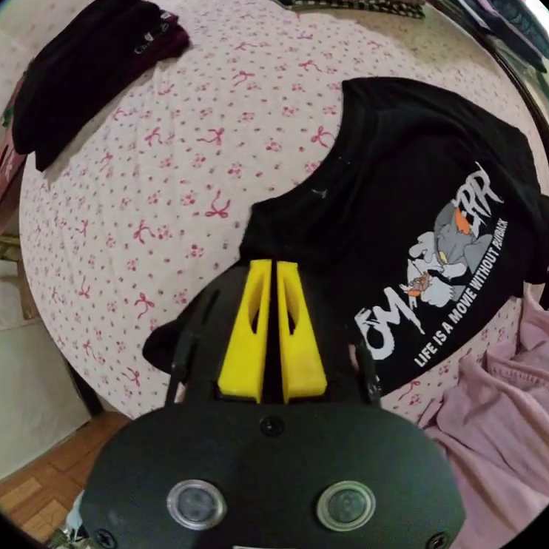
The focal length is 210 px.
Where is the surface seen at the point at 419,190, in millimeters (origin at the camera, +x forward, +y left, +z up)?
(184, -159, 90)

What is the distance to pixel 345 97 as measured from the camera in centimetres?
18.3

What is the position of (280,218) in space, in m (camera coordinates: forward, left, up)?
(0.195, -0.005, 0.053)

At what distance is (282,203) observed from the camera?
0.19 meters

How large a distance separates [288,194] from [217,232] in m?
0.08

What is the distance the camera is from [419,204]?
18.5 centimetres

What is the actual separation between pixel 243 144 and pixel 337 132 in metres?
0.10

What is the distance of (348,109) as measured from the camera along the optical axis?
182 mm

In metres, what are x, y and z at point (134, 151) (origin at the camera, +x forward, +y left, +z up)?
(0.204, 0.182, 0.157)

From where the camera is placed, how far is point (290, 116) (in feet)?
0.62

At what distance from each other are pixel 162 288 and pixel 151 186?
0.12 meters

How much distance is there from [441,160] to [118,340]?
0.45m

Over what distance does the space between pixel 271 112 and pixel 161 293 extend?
0.23 meters

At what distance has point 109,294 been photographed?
212 mm

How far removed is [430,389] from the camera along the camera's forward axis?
18.9cm

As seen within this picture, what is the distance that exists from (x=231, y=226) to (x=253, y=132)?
0.11 metres

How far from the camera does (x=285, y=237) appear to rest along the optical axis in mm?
194

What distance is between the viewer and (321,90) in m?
0.19
